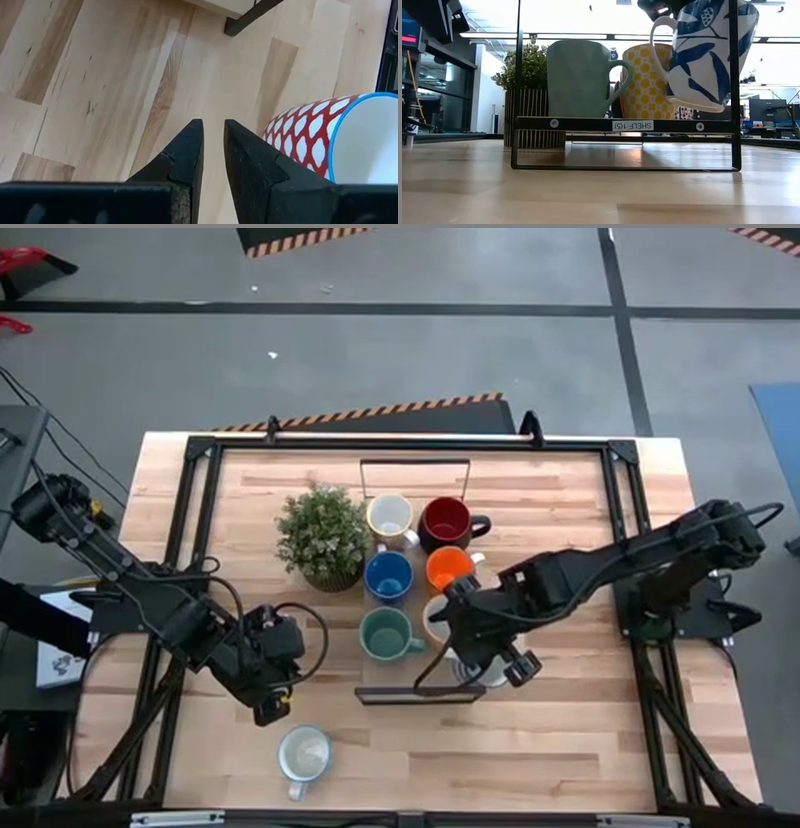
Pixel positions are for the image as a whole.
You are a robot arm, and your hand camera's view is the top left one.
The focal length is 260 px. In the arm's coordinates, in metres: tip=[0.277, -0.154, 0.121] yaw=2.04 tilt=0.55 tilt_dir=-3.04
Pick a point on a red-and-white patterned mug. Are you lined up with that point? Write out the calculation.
Red-and-white patterned mug: pixel (304, 139)
Going straight down, the gripper lands at: (173, 129)
Offset right in the picture: about 0.077 m
Offset up in the picture: about -0.007 m
Picture right, in the arm's axes = (cos(yaw), sin(yaw)) = (cos(2.04), sin(2.04)) = (-0.452, 0.892)
Picture up, in the arm's axes = (-sin(yaw), cos(yaw)) = (-0.892, -0.452)
Move = offset right * picture right + offset up * picture up = 0.077 * (-0.452, 0.892) + (-0.007) * (-0.892, -0.452) = (-0.029, 0.072) m
New position = tip + move = (0.277, -0.154) + (-0.029, 0.072) = (0.248, -0.082) m
Distance to move = sqrt((-0.029)^2 + 0.072^2) = 0.078 m
Lined up (within 0.02 m)? 0.078 >= 0.02, so no
